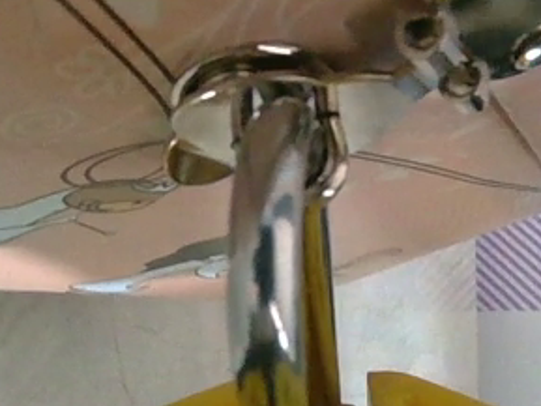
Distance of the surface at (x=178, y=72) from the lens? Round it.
Around 7 centimetres.
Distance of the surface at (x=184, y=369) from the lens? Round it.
Around 23 centimetres.
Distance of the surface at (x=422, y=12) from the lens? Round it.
Around 6 centimetres.
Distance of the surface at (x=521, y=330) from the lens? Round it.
Around 65 centimetres.
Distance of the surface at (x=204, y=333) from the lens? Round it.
Around 24 centimetres.
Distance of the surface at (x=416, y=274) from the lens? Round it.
Around 46 centimetres.
